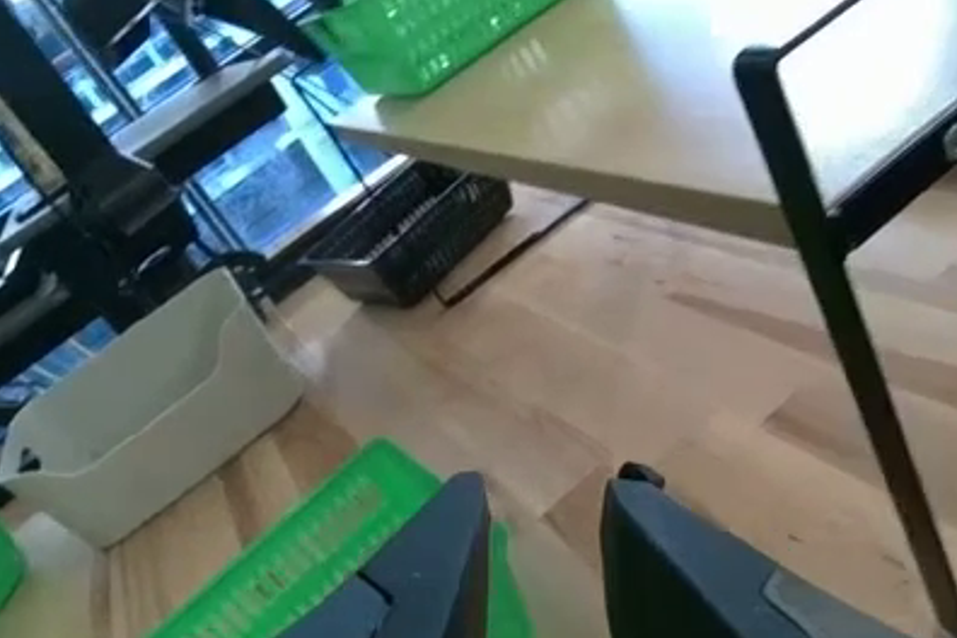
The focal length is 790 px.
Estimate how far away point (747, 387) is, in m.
0.348
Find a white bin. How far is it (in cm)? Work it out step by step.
Pixel: (187, 402)
Opposite edges: (32, 503), (265, 330)
Apparent span = √((265 - 32)² + (503 - 330)²) = 290 px
Real span ≈ 18.4 cm
Depth = focal length × real span / apparent span = 790 × 18.4 / 290 = 50.1 cm
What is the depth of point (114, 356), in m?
0.621
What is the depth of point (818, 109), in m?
0.186
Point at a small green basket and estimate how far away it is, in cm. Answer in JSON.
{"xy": [358, 508], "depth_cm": 35.4}
